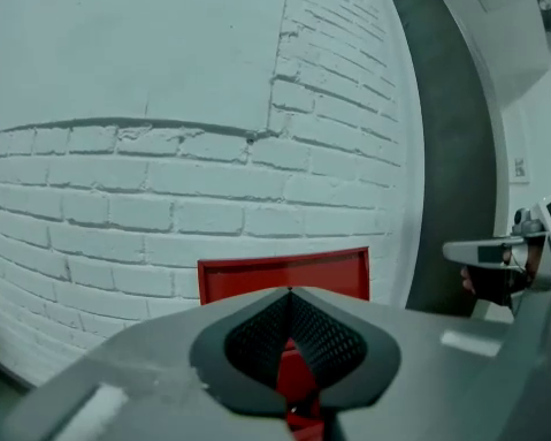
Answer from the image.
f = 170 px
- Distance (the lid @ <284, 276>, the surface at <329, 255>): 108 millimeters
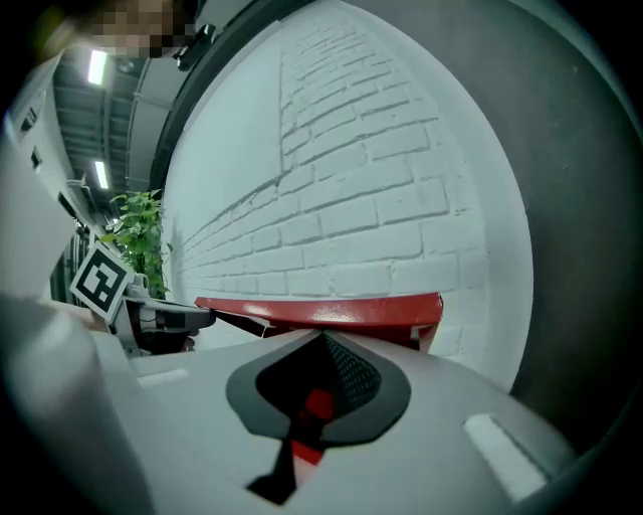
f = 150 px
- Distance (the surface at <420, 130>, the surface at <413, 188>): 121 millimeters
